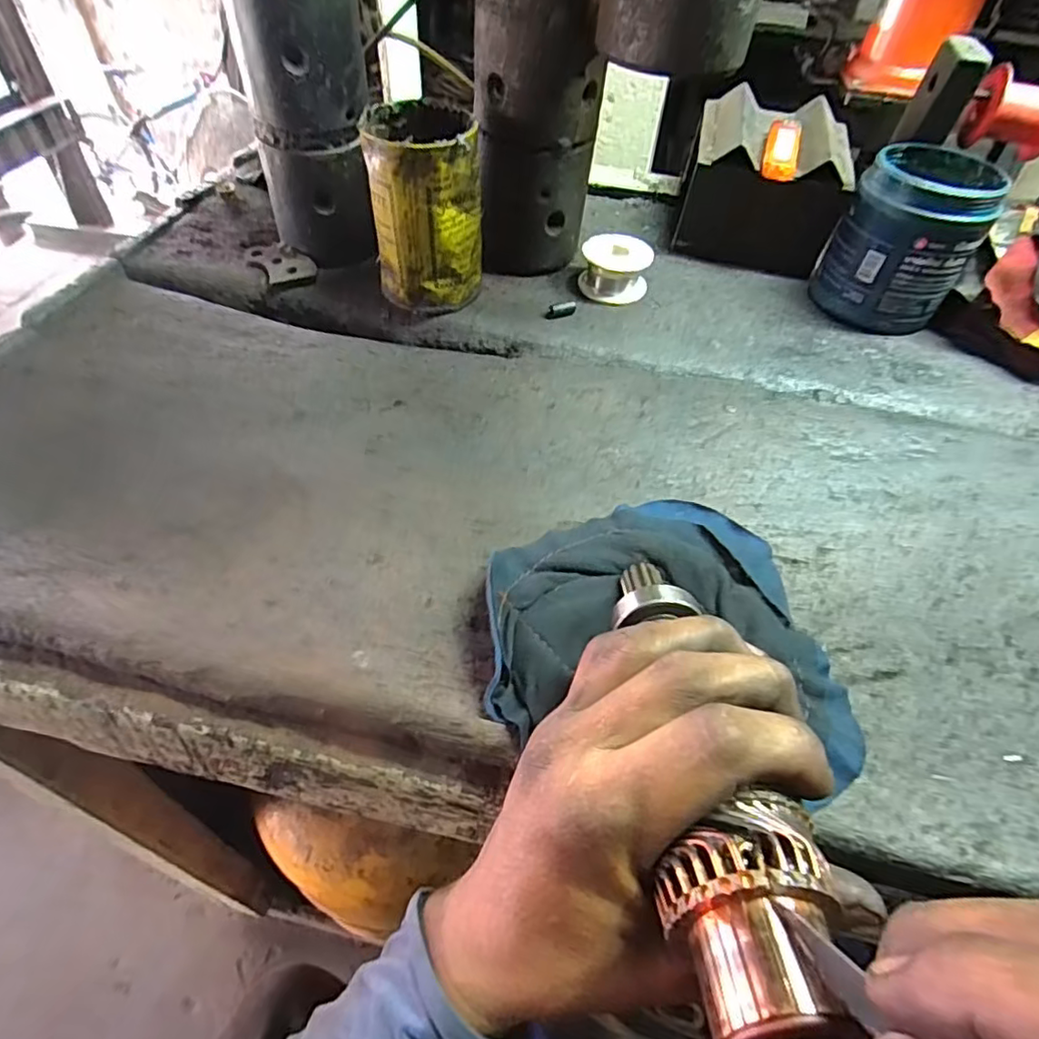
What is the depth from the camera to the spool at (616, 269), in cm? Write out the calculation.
Opposite edges: (581, 258), (654, 258)
Real size across the line of sight ~ 5.6 cm
Size in the image = 654 - 581 = 73 px
Focal length ~ 590 px
Depth = focal length * real size / size in the image = 590 * 5.6 / 73 = 45.3 cm
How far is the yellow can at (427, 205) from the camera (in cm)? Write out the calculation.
Opposite edges: (413, 98), (443, 312)
Real size across the line of sight ~ 15.2 cm
Size in the image = sqrt((443 - 413)**2 + (312 - 98)**2) = 216 px
Depth = focal length * real size / size in the image = 590 * 15.2 / 216 = 41.5 cm
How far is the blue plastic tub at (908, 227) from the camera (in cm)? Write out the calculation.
Opposite edges: (954, 149), (860, 331)
Real size across the line of sight ~ 15.2 cm
Size in the image = sqrt((954 - 860)**2 + (331 - 149)**2) = 205 px
Depth = focal length * real size / size in the image = 590 * 15.2 / 205 = 43.7 cm
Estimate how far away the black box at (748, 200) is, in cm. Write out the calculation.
Opposite edges: (821, 95), (778, 276)
Real size across the line of sight ~ 15.5 cm
Size in the image = sqrt((821 - 778)**2 + (276 - 95)**2) = 186 px
Depth = focal length * real size / size in the image = 590 * 15.5 / 186 = 49.2 cm
